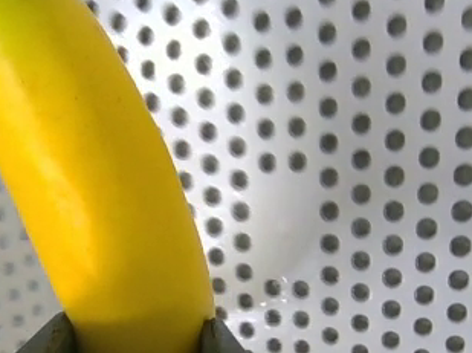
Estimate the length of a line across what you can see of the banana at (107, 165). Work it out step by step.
Real size ≈ 3.3 cm
Edges: (12, 196), (165, 147)
Size in the image = √((165 - 12)² + (196 - 147)²) = 161 px
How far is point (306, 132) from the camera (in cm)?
20.7
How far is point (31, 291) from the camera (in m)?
0.250
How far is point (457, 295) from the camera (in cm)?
20.5
